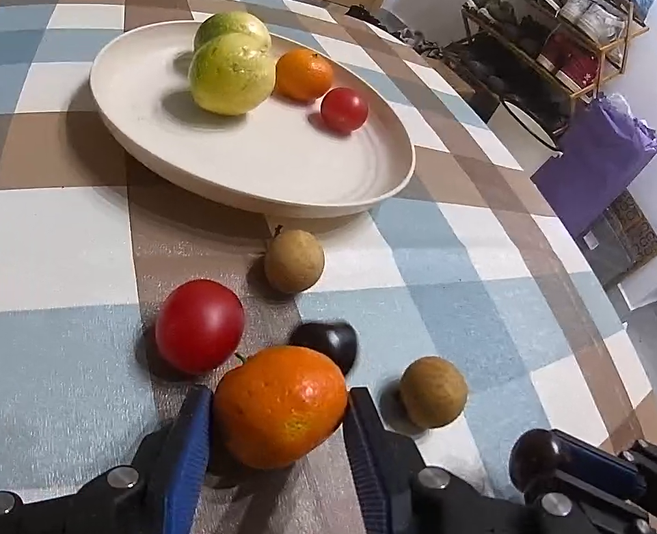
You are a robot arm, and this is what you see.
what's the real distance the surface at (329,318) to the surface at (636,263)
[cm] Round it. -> Straight line: 151 cm.
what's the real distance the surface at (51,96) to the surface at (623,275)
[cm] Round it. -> Straight line: 166 cm.
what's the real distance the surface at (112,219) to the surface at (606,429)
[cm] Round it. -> Straight line: 33 cm.
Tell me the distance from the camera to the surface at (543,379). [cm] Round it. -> Close to 23 cm.
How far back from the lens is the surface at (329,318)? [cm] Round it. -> About 18 cm from the camera.
